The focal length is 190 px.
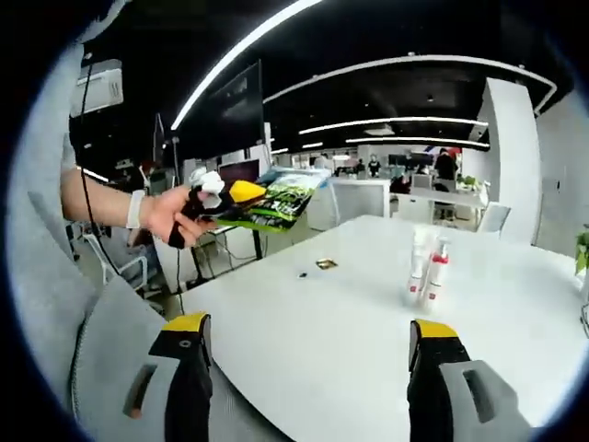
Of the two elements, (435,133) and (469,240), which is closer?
(469,240)

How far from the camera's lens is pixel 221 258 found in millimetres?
2247

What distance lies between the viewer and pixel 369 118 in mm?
4264

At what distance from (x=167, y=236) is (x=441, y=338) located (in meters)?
0.353

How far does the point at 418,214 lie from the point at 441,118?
10.897 feet

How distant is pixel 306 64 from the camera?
212.7 centimetres

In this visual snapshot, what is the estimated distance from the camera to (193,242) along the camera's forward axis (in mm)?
278

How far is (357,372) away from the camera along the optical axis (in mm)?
249

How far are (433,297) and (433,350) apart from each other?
355mm

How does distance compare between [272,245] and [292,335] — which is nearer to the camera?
[292,335]

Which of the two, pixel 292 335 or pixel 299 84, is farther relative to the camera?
pixel 299 84

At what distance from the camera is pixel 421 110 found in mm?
3276

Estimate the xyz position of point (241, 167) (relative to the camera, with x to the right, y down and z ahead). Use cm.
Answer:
(-30.4, -29.8, 83.7)

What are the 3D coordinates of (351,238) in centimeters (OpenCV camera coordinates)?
(19.8, 3.1, 85.9)

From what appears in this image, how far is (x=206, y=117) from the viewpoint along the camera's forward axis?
837mm

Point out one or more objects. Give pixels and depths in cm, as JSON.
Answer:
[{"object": "white table", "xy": [350, 342], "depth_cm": 31.7}, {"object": "flat green printed packet", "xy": [281, 199], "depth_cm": 24.1}]

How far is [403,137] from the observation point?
4.755 meters

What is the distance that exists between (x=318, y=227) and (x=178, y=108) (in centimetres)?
343.5
